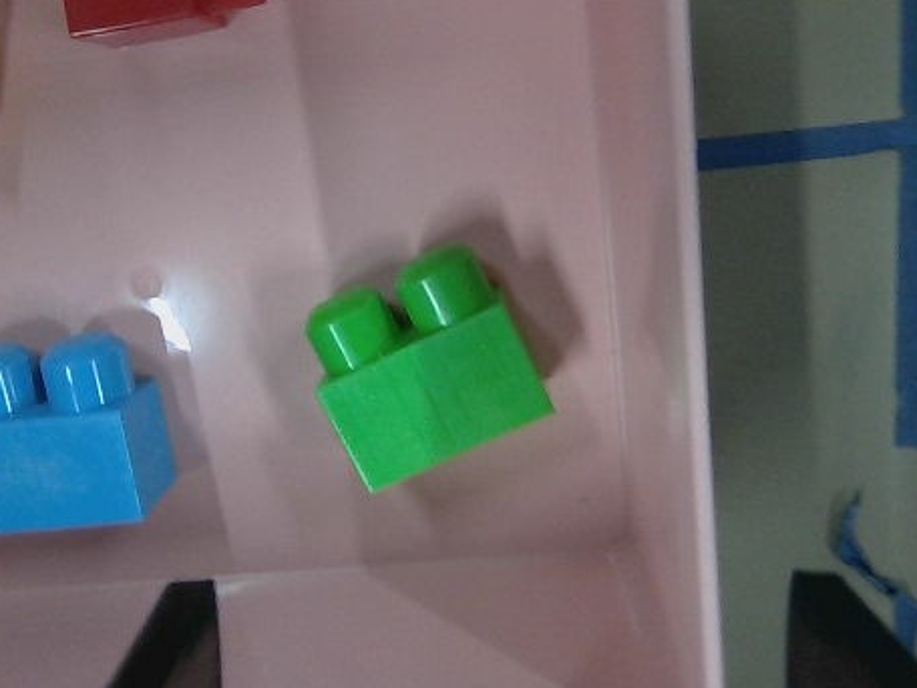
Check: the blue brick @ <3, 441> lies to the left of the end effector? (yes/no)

yes

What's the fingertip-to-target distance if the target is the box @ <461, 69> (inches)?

6.9

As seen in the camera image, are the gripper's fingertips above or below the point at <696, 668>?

above

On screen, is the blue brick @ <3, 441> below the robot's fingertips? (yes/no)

no

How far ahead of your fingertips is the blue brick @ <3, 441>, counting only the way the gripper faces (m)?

0.132

